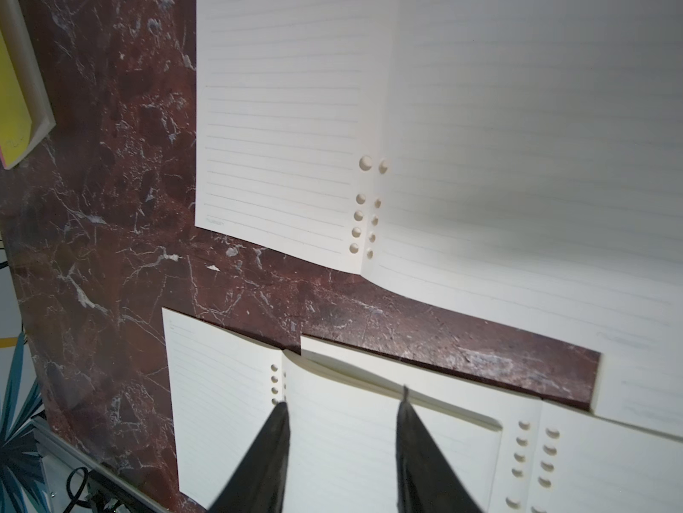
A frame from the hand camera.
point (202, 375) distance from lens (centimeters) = 27.7
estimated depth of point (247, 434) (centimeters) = 26.3
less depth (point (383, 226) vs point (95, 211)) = point (383, 226)
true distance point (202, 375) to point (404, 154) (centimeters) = 26.0
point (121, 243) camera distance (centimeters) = 30.0
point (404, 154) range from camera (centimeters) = 15.6
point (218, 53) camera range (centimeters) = 19.9
